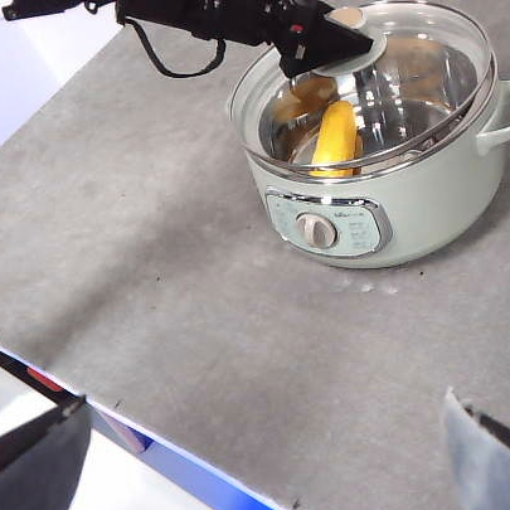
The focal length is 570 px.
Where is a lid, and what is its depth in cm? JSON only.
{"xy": [406, 95], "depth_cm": 58.4}
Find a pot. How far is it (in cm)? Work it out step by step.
Pixel: (413, 176)
Opposite edges: (261, 195), (497, 78)
Apparent size = sqrt((497 - 261)^2 + (195 - 78)^2) = 263 px
Physical size ≈ 22.2 cm
Distance = focal length * physical size / apparent size = 570 * 22.2 / 263 = 48.1 cm
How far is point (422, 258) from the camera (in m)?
0.56
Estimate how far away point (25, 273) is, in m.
0.73
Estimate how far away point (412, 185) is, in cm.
46.5
